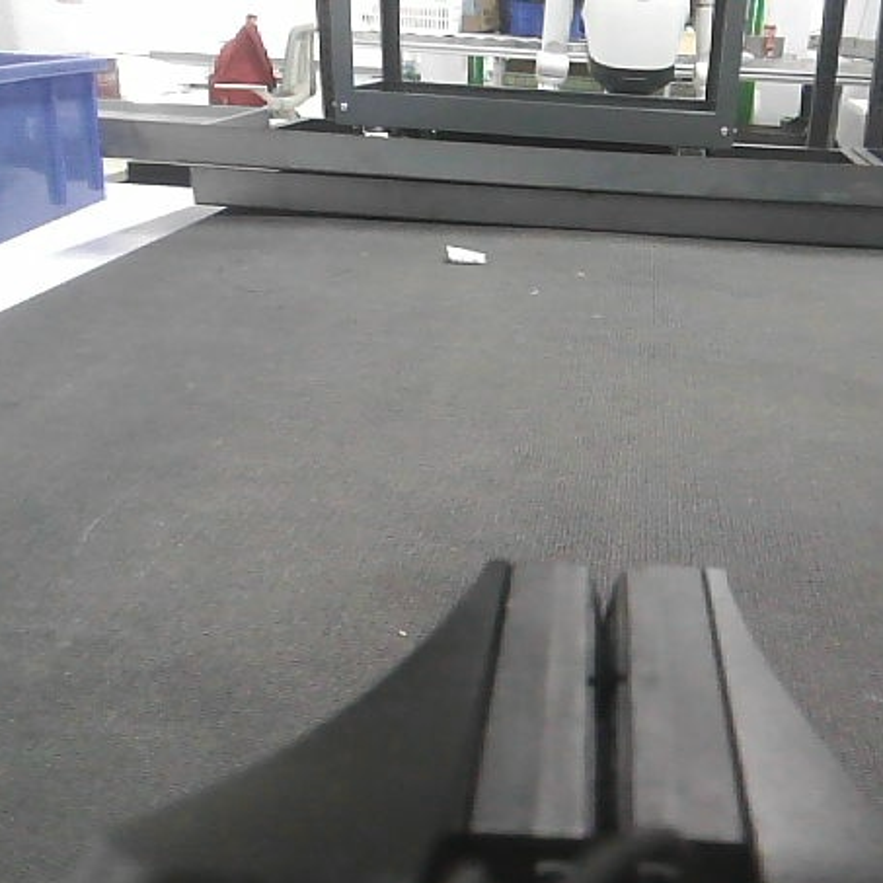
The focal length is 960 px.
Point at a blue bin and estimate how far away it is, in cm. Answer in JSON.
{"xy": [41, 112], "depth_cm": 88.9}
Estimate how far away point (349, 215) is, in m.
0.979
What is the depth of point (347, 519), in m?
0.417
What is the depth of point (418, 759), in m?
0.077
